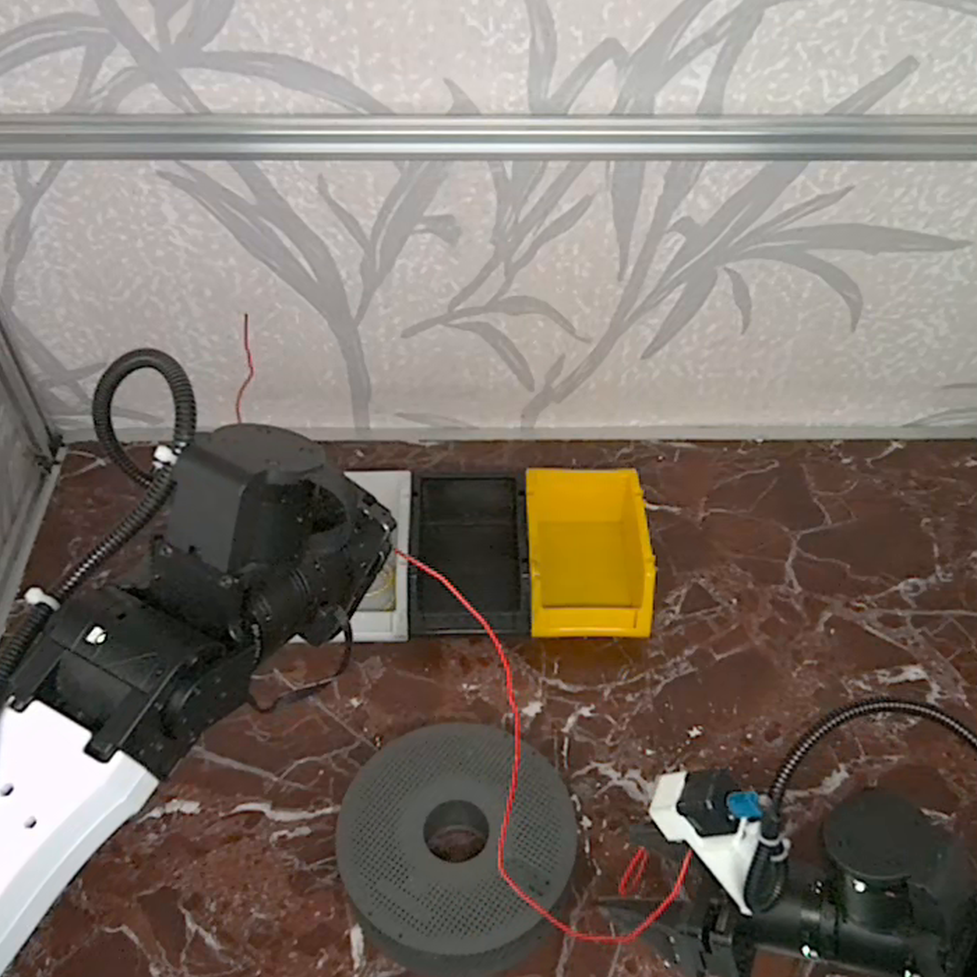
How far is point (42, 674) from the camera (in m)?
0.457
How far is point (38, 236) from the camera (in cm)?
106.8
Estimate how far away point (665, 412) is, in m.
1.258
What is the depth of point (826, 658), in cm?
104.9
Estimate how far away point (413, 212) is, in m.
1.052
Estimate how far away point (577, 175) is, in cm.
102.6
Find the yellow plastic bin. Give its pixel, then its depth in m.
(585, 531), 1.140 m
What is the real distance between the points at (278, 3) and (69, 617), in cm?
65.4
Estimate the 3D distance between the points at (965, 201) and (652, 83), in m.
0.359
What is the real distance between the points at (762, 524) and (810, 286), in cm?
26.7
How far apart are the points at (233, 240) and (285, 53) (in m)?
0.214
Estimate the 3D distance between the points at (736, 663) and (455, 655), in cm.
28.5
